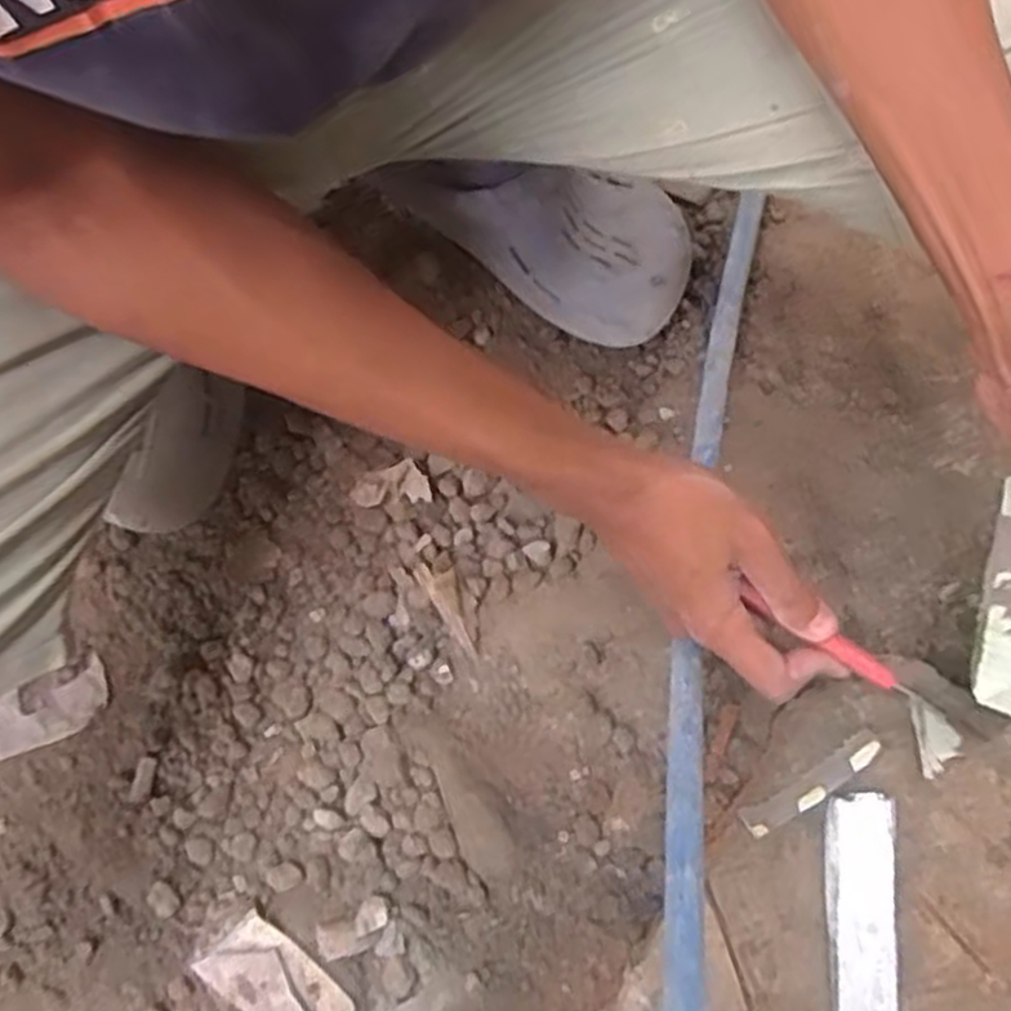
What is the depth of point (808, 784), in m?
0.48
